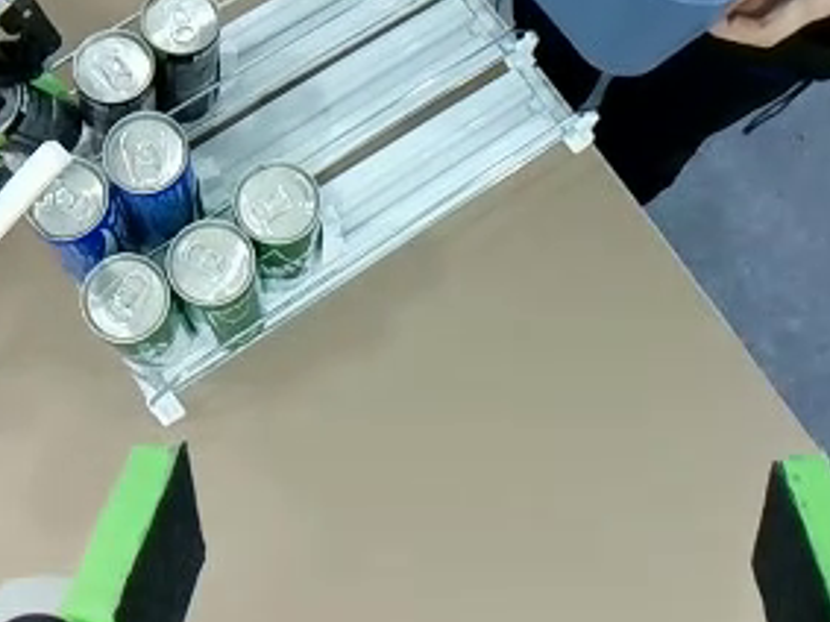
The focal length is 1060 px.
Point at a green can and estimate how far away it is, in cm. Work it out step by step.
Pixel: (209, 256)
Edges: (191, 307), (251, 247)
Size in pixels = sqrt((251 - 191)^2 + (307 - 247)^2) = 85 px
Physical size ≈ 4.9 cm
Distance = focal length * physical size / size in pixels = 1060 * 4.9 / 85 = 61.1 cm
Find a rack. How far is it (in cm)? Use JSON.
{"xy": [373, 68], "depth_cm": 79.2}
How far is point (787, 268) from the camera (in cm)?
179.8
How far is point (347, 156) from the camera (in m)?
0.769
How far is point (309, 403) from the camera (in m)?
0.714
